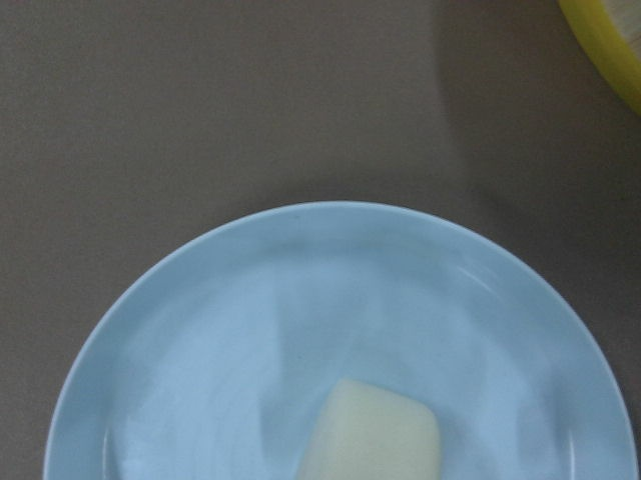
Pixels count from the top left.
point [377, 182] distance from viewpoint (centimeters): 16
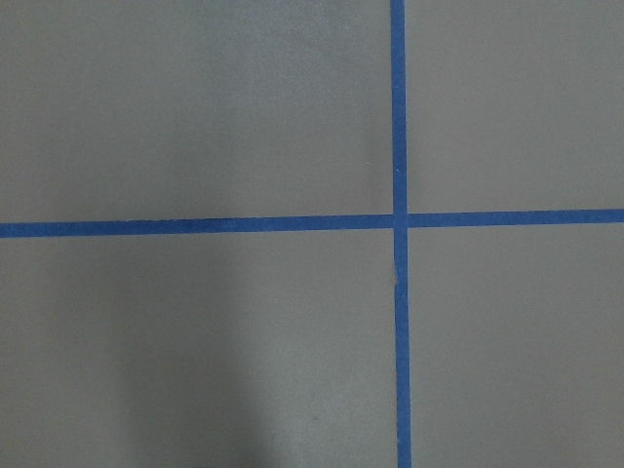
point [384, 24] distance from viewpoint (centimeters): 34
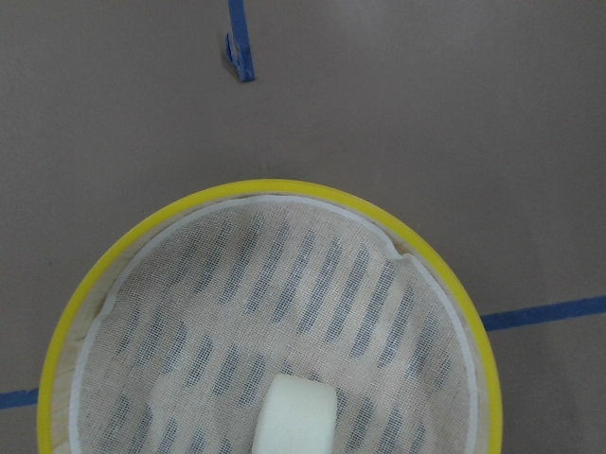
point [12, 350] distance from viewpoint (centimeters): 28
